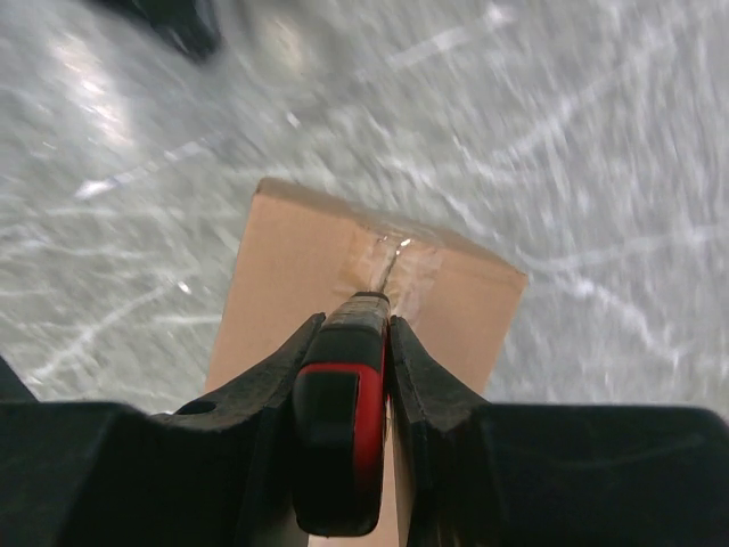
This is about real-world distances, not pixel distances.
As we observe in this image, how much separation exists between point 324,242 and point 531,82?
21.6cm

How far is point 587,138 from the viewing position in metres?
0.355

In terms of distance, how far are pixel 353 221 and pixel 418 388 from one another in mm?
153

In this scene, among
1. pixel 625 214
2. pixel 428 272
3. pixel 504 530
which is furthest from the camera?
pixel 625 214

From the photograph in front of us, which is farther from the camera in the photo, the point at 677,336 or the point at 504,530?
the point at 677,336

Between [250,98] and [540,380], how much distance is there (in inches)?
13.41

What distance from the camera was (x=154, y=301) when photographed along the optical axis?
1.058 ft

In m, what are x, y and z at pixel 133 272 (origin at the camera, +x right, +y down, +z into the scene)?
(-0.169, 0.001, 0.314)

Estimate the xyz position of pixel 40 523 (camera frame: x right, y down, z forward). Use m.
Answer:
(-0.024, 0.019, 0.033)

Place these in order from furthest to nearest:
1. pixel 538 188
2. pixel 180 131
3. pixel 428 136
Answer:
1. pixel 538 188
2. pixel 428 136
3. pixel 180 131

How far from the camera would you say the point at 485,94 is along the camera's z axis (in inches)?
12.94

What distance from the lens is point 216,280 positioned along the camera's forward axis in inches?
12.89

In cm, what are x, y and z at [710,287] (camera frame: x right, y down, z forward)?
(32.2, 1.6, 42.3)

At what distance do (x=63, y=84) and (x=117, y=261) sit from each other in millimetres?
115

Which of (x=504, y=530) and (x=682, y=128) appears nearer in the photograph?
(x=504, y=530)

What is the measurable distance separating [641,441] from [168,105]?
321 mm

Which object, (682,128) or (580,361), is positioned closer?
(682,128)

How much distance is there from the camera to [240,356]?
0.237 metres

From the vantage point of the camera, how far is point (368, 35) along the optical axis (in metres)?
0.302

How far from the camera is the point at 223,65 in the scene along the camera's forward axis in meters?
0.289

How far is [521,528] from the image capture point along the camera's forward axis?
34 millimetres

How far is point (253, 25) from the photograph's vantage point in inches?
11.27

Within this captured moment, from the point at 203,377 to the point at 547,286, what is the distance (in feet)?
0.961
